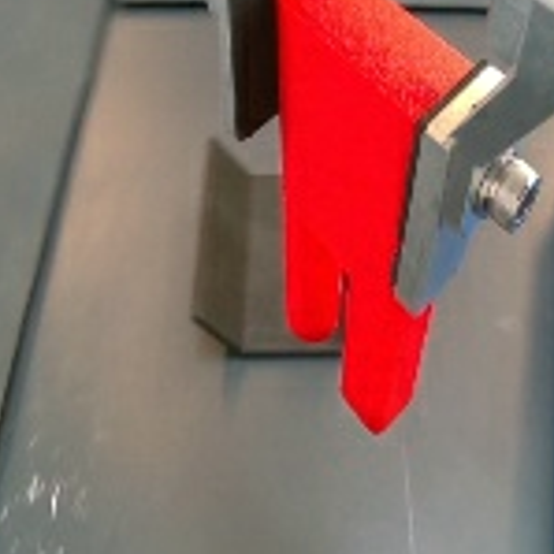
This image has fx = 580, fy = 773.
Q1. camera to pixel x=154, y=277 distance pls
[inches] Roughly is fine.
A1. around 16 in

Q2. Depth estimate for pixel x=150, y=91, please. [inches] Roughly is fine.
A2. around 20 in

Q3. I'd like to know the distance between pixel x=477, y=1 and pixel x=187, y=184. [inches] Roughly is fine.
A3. around 12 in

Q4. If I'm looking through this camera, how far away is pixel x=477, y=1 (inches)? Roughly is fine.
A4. around 21 in

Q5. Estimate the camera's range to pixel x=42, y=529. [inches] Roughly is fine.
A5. around 13 in

